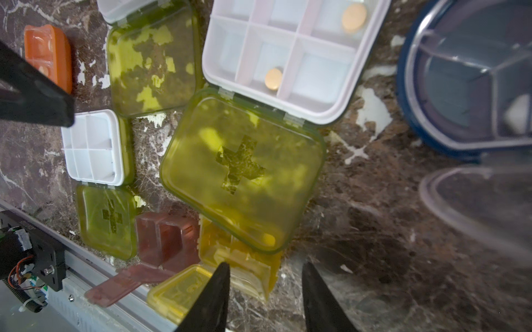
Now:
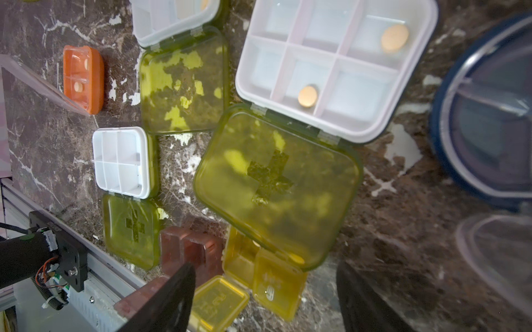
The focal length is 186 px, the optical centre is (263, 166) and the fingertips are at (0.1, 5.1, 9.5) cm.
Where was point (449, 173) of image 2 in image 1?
[417, 134]
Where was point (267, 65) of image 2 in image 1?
[233, 48]
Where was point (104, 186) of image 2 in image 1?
[76, 175]
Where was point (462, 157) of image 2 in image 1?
[428, 113]
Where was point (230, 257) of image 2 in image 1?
[206, 245]
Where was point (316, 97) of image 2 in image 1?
[281, 76]
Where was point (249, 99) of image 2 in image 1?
[216, 83]
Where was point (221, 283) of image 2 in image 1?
[197, 271]
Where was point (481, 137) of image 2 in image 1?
[446, 94]
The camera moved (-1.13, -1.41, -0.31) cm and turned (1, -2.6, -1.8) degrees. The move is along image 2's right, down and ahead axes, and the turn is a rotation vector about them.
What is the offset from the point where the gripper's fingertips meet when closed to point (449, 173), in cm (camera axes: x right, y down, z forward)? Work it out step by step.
In image 1: (417, 134)
Lens distortion: small
Without the rotation = (417, 134) rotated by (-1, 2.6, 1.8) degrees = (432, 141)
Disparity in y = 141 - 173 = -32 px
Pixels from centre = 141 - 166 = -25 px
Depth = (focal length × move down - pixels from centre × move ahead) / disparity = (186 × (-1.41) - (-25) × (-0.31)) / (-32) = (-262.26 - 7.75) / (-32) = -270.01 / (-32) = 8.4 cm
Right of the camera = (x - centre x) × depth / focal length = (449 - 263) × 8.4 / 186 = 8.4 cm
Down from the camera = (y - centre y) × depth / focal length = (173 - 166) × 8.4 / 186 = 0.3 cm
From the fingertips = (right, down, depth) - fingertips = (8.4, 0.3, 8.4) - (0.1, 5.1, 9.5) = (8.3, -4.8, -1.1) cm
Between the fingers? no
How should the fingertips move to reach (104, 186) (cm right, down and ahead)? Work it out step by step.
In image 1: (76, 175)
Lens distortion: small, but non-square pixels can throw off triangulation
Estimated depth ≈ 21.2 cm
Right of the camera ≈ -18.2 cm
Down from the camera ≈ 2.1 cm
From the fingertips = (right, down, depth) - fingertips = (-18.2, 2.1, 21.2) - (0.1, 5.1, 9.5) = (-18.3, -3.0, 11.7) cm
Between the fingers? no
